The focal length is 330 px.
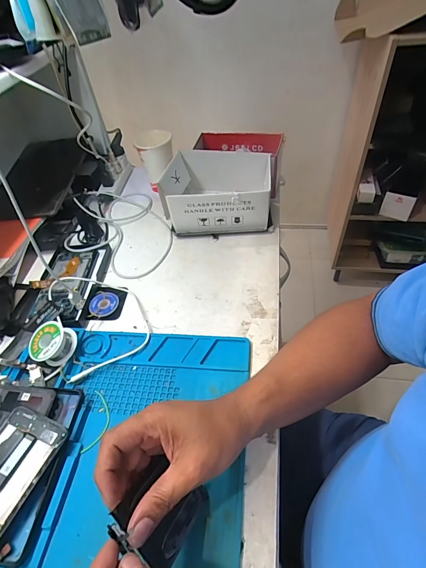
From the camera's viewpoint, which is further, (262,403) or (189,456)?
(262,403)

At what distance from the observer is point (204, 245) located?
60.5 cm

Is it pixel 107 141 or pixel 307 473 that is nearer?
pixel 307 473

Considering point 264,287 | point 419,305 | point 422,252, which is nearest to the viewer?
point 419,305

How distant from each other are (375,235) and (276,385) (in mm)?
1160

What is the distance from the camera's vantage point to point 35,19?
0.362 metres

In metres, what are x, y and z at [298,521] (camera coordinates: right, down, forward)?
(0.140, 0.391, 0.535)

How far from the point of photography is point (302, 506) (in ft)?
1.780

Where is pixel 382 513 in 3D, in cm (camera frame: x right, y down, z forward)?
(14.2, 19.1, 27.1)

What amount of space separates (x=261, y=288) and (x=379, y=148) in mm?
753

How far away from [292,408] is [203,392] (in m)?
0.116

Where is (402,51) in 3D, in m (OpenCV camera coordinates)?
(0.473, -0.582, 0.813)

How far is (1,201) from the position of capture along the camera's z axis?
0.661 meters

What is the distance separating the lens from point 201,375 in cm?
42.3

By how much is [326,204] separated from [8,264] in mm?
1493

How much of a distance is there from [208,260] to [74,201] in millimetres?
332

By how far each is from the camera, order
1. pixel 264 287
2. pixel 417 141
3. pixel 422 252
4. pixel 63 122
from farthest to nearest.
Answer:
pixel 422 252, pixel 417 141, pixel 63 122, pixel 264 287

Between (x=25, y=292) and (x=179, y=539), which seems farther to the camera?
(x=25, y=292)

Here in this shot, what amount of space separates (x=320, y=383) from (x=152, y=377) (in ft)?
0.692

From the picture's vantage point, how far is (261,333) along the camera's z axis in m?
0.461

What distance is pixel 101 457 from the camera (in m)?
0.263

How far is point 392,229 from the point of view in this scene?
124.4 cm

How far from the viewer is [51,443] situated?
13.99 inches
